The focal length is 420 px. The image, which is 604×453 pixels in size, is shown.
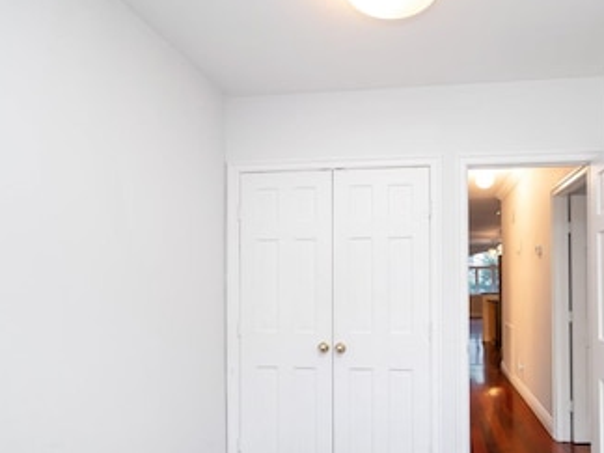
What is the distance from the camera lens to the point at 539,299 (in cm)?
361

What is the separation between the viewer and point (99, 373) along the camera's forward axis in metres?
1.80

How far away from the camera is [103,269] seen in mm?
1877

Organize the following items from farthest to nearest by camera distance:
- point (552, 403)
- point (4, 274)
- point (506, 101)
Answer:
point (552, 403) → point (506, 101) → point (4, 274)

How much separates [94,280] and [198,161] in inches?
40.7

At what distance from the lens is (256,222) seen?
2834 mm

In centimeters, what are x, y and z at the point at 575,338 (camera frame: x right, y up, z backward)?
(232, -94, -305)

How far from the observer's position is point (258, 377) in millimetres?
2700

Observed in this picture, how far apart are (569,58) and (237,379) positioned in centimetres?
272

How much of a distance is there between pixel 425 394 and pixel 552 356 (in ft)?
5.35

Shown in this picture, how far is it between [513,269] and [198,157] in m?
4.02

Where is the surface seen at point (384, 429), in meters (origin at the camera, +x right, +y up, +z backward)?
(0.53, -1.27, -2.41)

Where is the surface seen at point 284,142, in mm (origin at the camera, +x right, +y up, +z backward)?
(-59, 507, -2847)

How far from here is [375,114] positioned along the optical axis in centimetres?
269

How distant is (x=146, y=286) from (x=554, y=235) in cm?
308

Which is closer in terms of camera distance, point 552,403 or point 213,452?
point 213,452

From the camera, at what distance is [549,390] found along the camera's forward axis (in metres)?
3.22

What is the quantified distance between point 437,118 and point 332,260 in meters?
1.09

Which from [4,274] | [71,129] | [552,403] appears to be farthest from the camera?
[552,403]

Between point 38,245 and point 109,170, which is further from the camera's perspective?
point 109,170

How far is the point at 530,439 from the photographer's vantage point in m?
3.01

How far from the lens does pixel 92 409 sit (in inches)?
68.6

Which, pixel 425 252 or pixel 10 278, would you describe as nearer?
pixel 10 278
